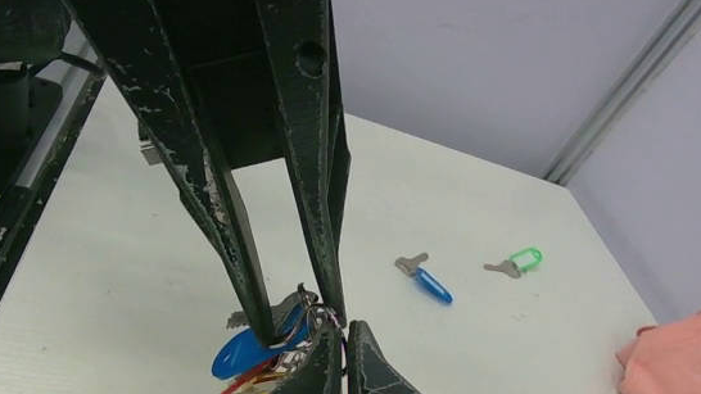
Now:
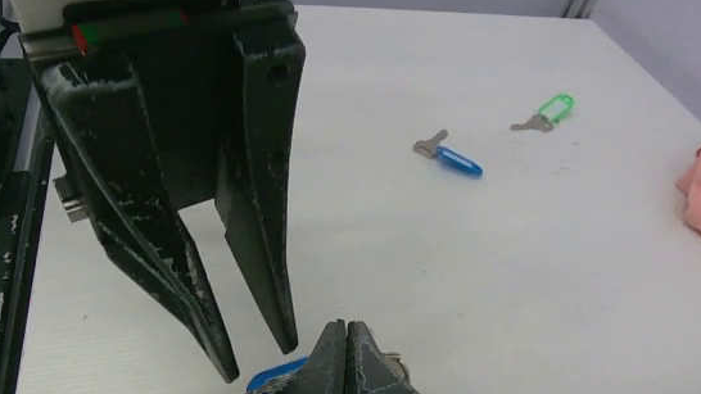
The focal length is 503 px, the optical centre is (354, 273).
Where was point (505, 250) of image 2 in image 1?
[458, 380]
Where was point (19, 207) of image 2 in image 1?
[10, 221]
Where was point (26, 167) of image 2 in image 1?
[28, 184]
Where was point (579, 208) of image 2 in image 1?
[530, 356]
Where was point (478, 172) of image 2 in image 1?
[448, 300]
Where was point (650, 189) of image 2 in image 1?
[594, 353]
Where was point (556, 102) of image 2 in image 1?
[527, 253]
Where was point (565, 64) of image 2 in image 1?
[540, 222]
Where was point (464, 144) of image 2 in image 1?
[440, 271]
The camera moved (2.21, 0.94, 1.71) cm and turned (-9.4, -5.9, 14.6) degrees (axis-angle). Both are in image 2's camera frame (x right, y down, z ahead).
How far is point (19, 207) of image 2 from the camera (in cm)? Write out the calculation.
In image 1: (10, 221)
Lens distortion: small
Without the rotation = (10, 221) rotated by (9.4, 5.9, -14.6) degrees = (64, 222)
Disparity in x = 64 - 19 = 45 px
Pixels from centre = 64 - 354 = -290 px
Depth = (focal length * move right - pixels from centre * move ahead) / disparity = (503 * 2.21 - (-290) * 1.71) / 45 = (1111.63 - (-495.9)) / 45 = 1607.53 / 45 = 35.7 cm
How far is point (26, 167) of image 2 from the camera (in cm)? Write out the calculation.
In image 1: (28, 184)
Lens distortion: small
Without the rotation = (28, 184) rotated by (9.4, 5.9, -14.6) degrees = (67, 182)
Disparity in x = 67 - 26 = 41 px
Pixels from centre = 67 - 354 = -287 px
Depth = (focal length * move right - pixels from centre * move ahead) / disparity = (503 * 2.21 - (-287) * 1.71) / 41 = (1111.63 - (-490.77)) / 41 = 1602.4 / 41 = 39.1 cm
